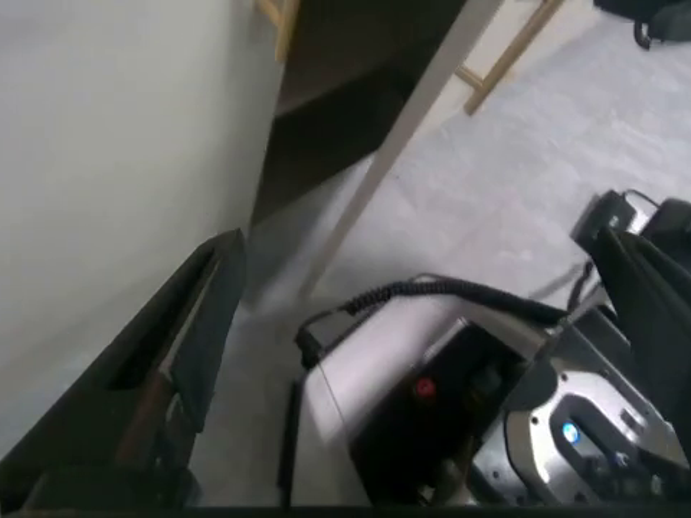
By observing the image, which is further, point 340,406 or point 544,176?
point 544,176

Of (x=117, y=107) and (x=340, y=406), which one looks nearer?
(x=117, y=107)

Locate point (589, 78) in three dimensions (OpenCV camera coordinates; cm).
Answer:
(72.0, -53.4, 131.9)

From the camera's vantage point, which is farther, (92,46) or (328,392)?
(328,392)

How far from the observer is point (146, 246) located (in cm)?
51.0

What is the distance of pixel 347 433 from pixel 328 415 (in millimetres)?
32

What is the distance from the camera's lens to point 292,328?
0.808 meters

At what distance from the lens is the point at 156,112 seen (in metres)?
0.340

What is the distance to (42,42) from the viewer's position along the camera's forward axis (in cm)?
23.8

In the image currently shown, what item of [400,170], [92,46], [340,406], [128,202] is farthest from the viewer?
[400,170]

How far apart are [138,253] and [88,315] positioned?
0.115 meters

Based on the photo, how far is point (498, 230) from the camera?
1030 mm

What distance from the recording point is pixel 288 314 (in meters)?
0.809

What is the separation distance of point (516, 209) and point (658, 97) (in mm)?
816

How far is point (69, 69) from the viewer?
0.261 m

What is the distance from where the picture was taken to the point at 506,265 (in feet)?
3.299

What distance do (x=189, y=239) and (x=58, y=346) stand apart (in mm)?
193

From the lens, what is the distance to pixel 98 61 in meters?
0.270

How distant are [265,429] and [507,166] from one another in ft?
2.622

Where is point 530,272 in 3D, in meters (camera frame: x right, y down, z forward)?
(0.420, 0.031, 1.027)

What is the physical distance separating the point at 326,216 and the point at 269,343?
0.845ft

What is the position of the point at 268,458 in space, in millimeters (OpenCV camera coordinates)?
(-117, 307, 726)

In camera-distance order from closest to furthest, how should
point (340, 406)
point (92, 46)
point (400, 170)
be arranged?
1. point (92, 46)
2. point (340, 406)
3. point (400, 170)
